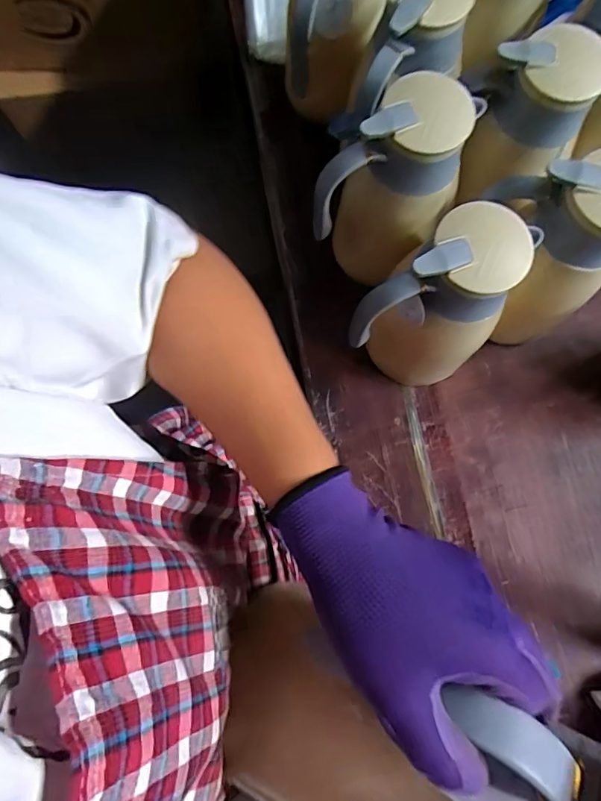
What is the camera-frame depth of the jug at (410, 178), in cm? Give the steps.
Edge pixels: (482, 99), (344, 270)
Actual size across the line of sight ~ 24.3 cm
Apparent size = sqrt((482 - 344)**2 + (270 - 99)**2) = 220 px
Focal length ~ 490 px
Distance from the camera = focal length * actual size / apparent size = 490 * 24.3 / 220 = 54.1 cm
